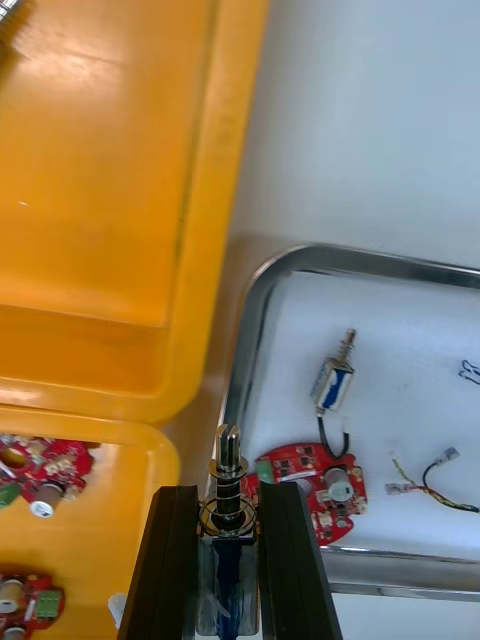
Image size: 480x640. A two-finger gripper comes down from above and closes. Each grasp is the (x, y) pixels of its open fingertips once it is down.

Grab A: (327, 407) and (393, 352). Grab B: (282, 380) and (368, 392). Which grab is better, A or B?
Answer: B

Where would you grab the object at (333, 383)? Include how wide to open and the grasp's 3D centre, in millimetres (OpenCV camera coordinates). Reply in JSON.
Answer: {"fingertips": [[299, 378], [352, 392]], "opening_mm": 38, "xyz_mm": [62, 49, 257]}

